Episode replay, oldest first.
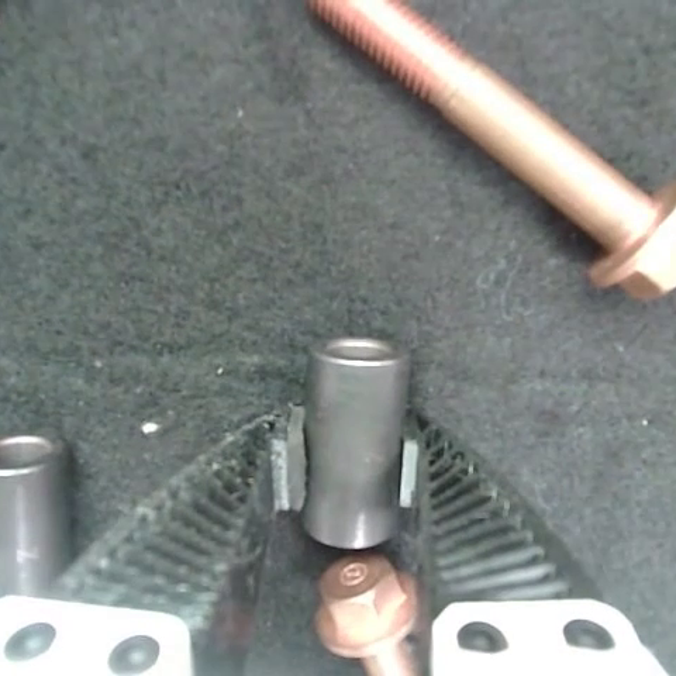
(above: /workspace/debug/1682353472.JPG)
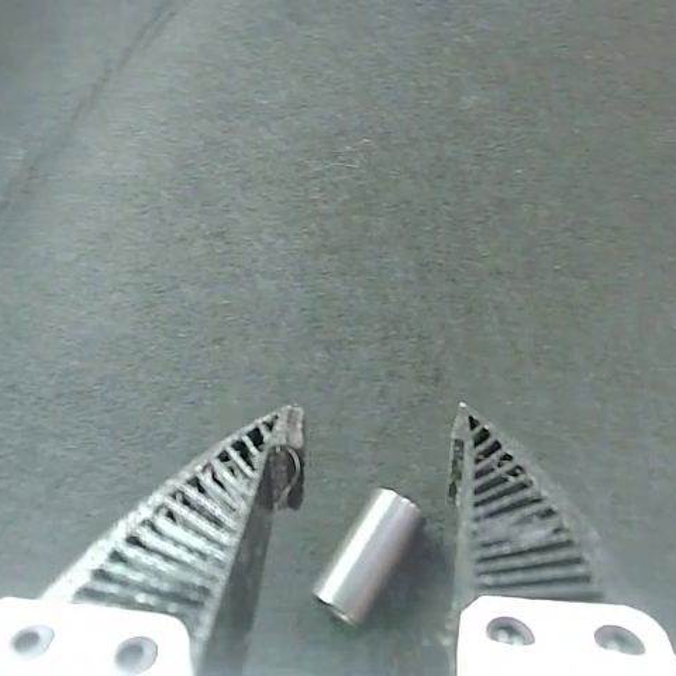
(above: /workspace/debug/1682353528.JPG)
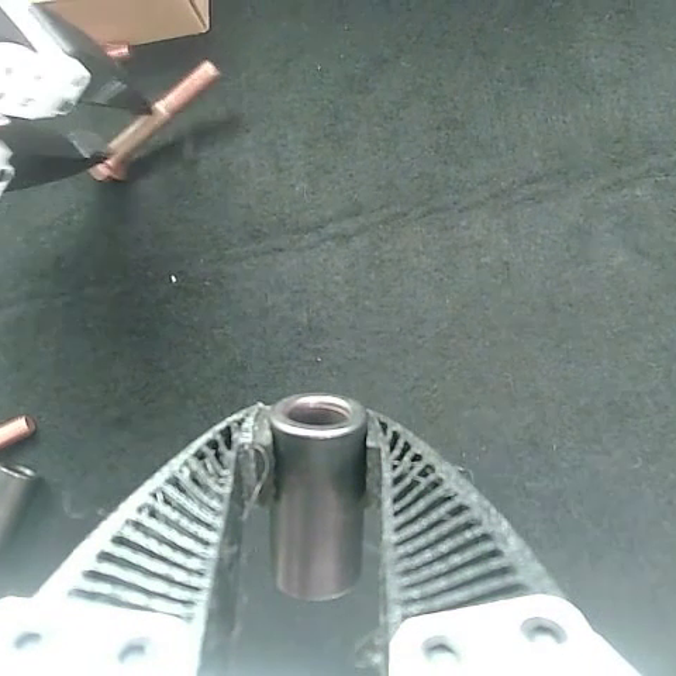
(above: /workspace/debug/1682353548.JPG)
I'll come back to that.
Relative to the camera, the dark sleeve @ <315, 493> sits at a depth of 4.9 inches.
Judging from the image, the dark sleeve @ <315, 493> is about 1.7 inches long.
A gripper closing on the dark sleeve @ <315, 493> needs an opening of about 0.7 inches.
